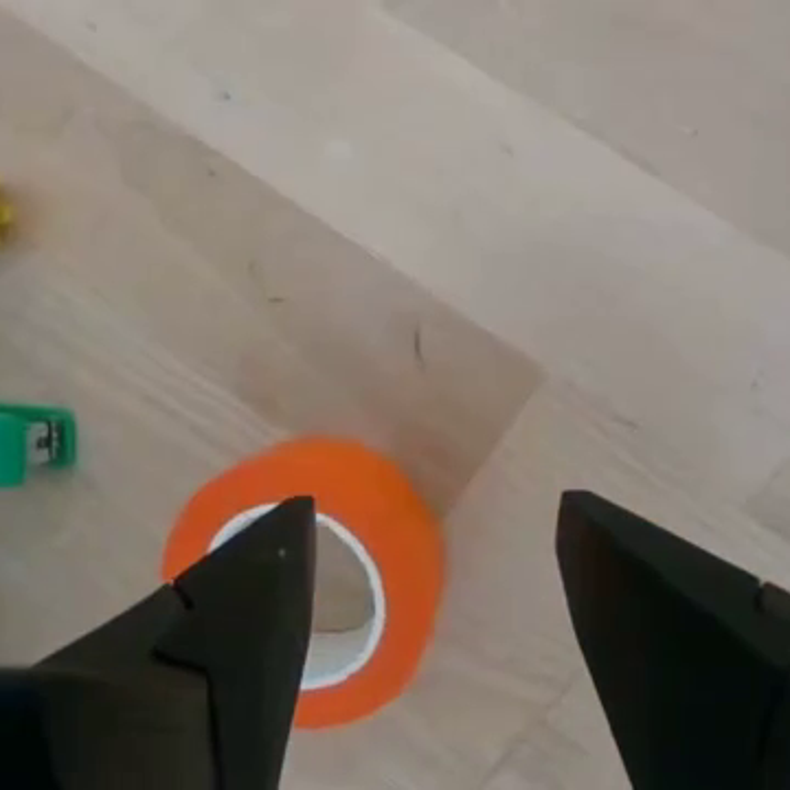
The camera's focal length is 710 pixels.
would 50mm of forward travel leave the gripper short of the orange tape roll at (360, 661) No.
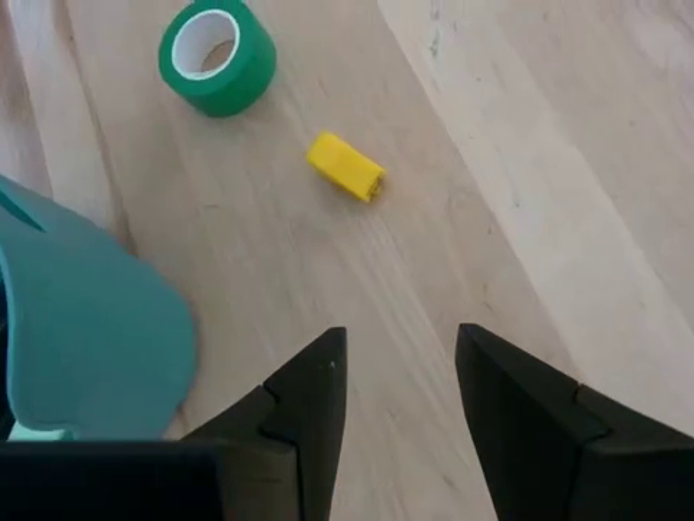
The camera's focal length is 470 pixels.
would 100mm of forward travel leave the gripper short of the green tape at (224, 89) Yes.
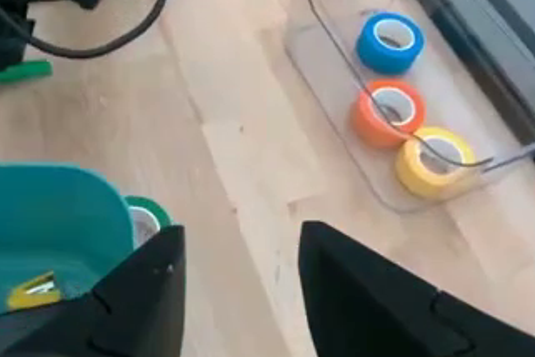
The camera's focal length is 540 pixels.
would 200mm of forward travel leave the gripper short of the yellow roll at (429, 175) Yes.
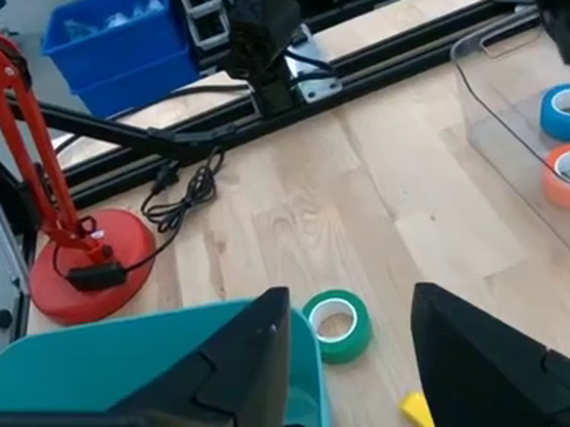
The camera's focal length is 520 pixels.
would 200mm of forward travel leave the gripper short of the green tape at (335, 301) Yes.
